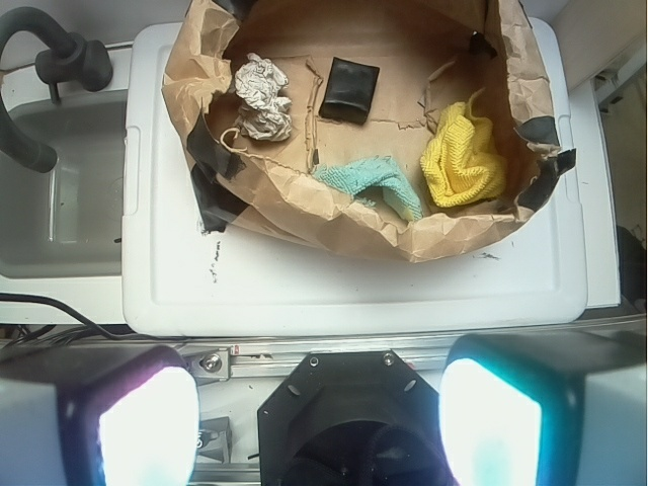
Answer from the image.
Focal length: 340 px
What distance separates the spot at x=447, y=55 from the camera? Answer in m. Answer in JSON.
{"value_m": 0.276}
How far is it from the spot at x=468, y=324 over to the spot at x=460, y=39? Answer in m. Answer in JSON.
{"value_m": 0.238}
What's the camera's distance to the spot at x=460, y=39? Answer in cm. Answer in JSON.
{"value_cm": 26.7}
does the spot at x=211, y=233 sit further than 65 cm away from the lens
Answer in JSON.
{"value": false}
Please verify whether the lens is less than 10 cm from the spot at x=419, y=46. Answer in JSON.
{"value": false}
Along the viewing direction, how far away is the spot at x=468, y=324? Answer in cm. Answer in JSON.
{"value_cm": 27.0}
